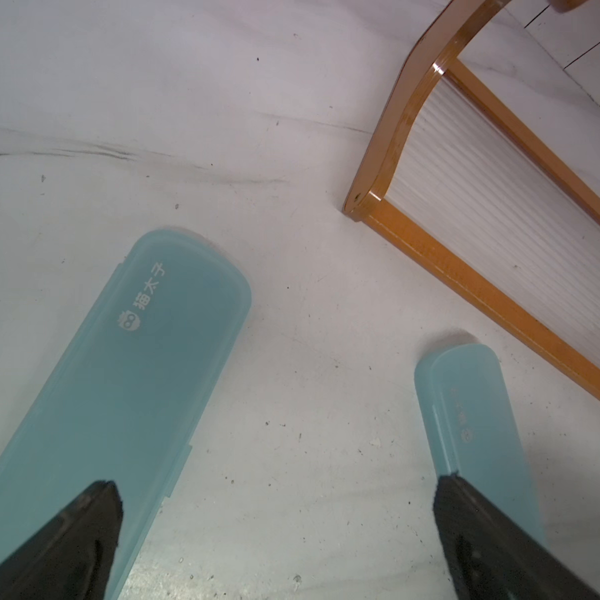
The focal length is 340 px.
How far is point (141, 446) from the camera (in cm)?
16.6
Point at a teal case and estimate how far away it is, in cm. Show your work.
Pixel: (112, 417)
Edges: (33, 404), (172, 488)
Span in pixels = √((172 - 33)² + (488 - 404)²) = 162 px
Actual span ≈ 7.7 cm
Distance = focal length × actual span / span in pixels = 340 × 7.7 / 162 = 16.2 cm
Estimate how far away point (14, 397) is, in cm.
16.5
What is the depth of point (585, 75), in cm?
40.7
